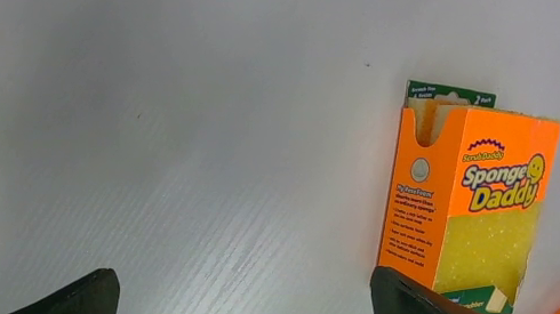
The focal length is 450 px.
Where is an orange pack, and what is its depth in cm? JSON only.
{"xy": [471, 172], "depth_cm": 22.9}
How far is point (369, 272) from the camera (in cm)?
28.1
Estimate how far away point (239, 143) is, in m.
0.235
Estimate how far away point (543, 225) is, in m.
0.322
